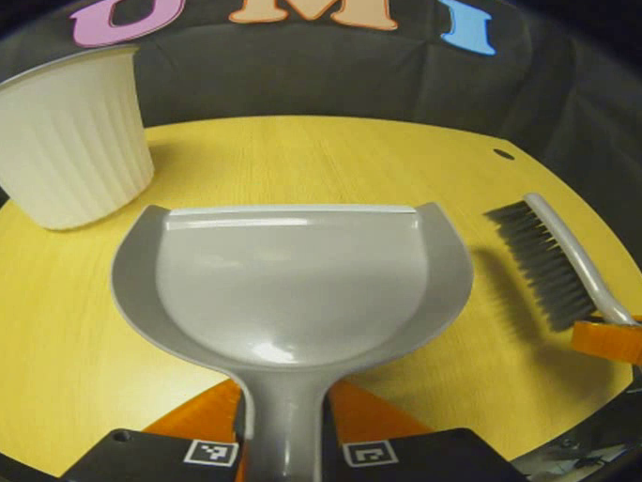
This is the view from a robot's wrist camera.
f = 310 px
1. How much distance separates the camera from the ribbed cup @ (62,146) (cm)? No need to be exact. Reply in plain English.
The depth of the ribbed cup @ (62,146) is 15 cm.
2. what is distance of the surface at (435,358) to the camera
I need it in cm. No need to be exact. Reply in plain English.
The camera's distance to the surface at (435,358) comes out to 16 cm.
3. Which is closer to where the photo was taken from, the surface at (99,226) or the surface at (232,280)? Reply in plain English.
Measured from the camera, the closer of the surface at (99,226) and the surface at (232,280) is the surface at (232,280).
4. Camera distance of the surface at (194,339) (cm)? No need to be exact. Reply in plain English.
In camera coordinates, the surface at (194,339) has a depth of 13 cm.
